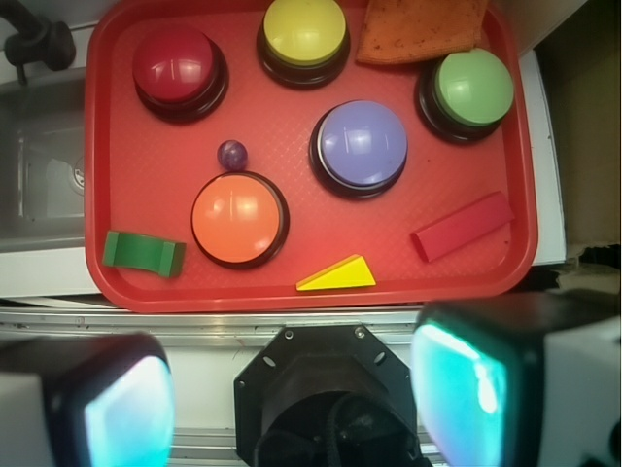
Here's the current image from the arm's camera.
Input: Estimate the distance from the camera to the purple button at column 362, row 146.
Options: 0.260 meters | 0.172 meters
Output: 0.260 meters
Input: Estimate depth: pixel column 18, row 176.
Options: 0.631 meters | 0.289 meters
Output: 0.289 meters
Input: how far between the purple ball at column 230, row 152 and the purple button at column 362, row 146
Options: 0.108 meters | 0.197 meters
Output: 0.108 meters
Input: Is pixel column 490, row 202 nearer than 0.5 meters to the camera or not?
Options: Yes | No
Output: Yes
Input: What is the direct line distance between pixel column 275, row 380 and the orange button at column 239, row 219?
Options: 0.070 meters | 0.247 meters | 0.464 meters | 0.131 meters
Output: 0.131 meters
